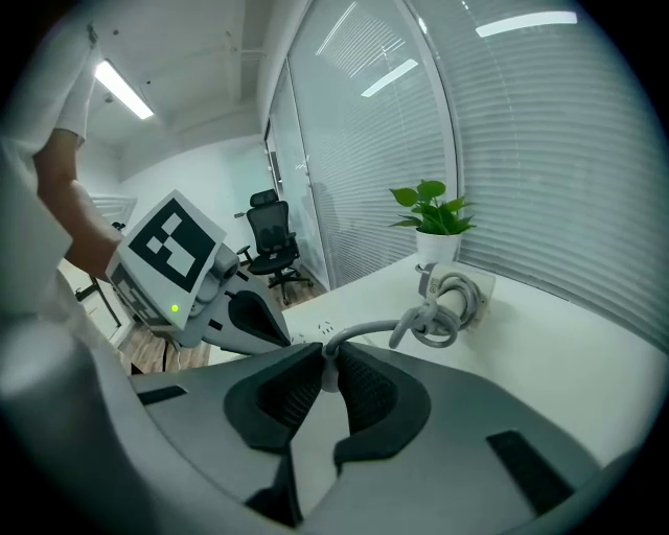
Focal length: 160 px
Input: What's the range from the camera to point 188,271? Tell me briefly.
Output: Looks like 9.0 cm.
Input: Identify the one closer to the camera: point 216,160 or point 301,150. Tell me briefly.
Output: The closer one is point 301,150.
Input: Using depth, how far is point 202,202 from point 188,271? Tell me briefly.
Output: Roughly 335.5 cm in a straight line.
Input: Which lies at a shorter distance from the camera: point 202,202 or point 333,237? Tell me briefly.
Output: point 333,237
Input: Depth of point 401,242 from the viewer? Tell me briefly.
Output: It's about 63.4 cm away.
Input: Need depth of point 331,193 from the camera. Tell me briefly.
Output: Estimated at 100.2 cm.
